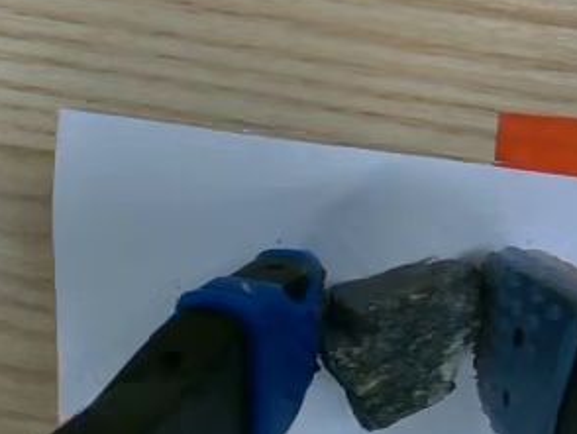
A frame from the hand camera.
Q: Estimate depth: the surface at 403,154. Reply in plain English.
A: I'd say 11.6 centimeters.
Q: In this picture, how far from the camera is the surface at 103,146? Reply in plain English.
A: Close to 12.0 centimeters.
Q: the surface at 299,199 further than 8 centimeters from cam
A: yes
